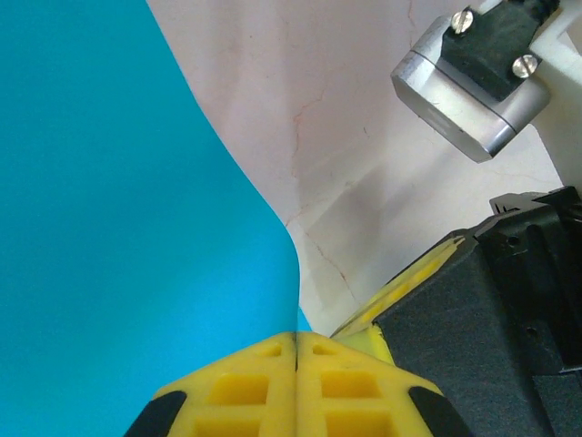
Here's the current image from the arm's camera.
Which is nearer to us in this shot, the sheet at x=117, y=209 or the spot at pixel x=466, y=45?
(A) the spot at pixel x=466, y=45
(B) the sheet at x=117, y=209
A
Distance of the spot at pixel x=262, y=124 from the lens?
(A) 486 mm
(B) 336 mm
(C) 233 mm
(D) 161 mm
D
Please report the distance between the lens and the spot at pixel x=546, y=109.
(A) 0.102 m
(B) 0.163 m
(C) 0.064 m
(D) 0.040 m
A
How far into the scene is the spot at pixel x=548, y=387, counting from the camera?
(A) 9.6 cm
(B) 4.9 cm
A
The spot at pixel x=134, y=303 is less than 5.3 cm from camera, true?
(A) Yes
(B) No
B
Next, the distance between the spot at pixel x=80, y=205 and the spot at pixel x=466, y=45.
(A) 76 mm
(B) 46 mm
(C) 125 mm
C
